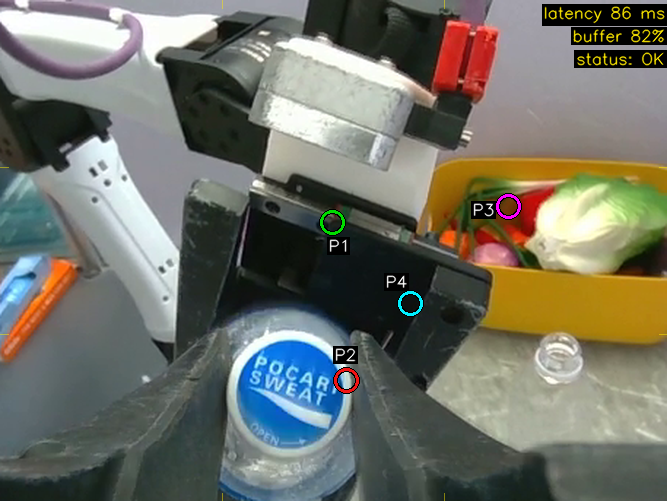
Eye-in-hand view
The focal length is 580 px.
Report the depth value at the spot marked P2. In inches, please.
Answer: 5.3 inches
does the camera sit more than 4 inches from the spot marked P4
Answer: Yep
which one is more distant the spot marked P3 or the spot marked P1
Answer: The spot marked P3
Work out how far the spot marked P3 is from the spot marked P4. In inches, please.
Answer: 24.2 inches
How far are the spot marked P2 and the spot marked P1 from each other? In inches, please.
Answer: 3.0 inches
